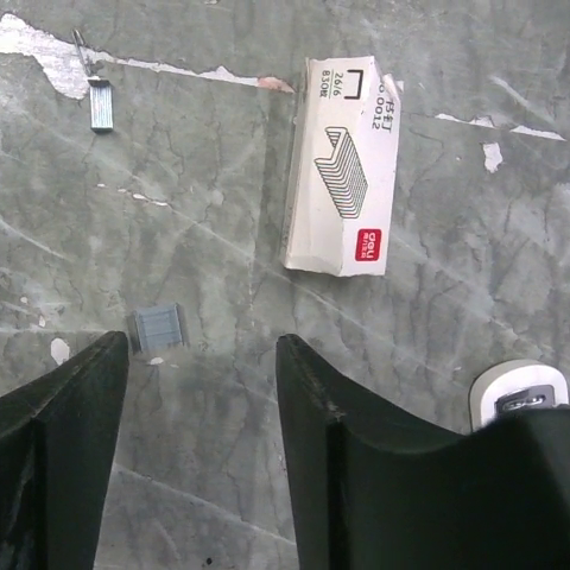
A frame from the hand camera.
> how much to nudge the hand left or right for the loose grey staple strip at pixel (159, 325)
Best guess: 1.3 cm to the left.
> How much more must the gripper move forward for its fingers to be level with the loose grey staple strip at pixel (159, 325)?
0.8 cm forward.
